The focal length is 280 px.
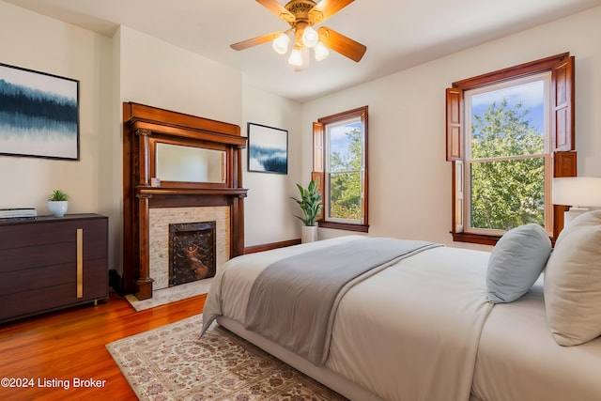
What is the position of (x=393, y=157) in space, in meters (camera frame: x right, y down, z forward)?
(1.39, -0.64, 4.15)

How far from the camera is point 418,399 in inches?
42.1

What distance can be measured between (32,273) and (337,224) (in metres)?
3.86

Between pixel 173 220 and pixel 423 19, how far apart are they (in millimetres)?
3507

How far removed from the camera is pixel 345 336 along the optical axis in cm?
131

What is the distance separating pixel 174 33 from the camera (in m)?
3.21

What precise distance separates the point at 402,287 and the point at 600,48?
3.24m

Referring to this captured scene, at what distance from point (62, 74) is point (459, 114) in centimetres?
459

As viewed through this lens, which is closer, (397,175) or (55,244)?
(55,244)

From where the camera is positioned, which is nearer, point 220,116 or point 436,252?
point 436,252

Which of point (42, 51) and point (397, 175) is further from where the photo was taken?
point (397, 175)

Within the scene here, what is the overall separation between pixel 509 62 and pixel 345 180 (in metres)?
2.67

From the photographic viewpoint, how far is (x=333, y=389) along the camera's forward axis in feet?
4.68

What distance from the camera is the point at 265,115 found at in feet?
16.1

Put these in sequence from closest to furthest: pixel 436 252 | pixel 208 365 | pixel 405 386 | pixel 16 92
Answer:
pixel 405 386, pixel 208 365, pixel 436 252, pixel 16 92

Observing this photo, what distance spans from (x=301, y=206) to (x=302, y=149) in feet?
3.90

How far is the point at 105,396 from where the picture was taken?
5.02ft

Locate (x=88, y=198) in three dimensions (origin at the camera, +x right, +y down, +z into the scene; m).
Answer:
(-2.37, -0.02, 3.13)

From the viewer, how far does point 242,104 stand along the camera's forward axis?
4.44 meters

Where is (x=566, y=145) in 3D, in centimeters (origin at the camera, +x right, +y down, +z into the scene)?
(256, -53, 268)

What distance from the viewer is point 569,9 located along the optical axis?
2705 millimetres

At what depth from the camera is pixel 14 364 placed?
180 centimetres

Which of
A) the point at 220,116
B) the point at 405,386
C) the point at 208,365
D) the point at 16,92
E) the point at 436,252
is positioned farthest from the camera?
the point at 220,116
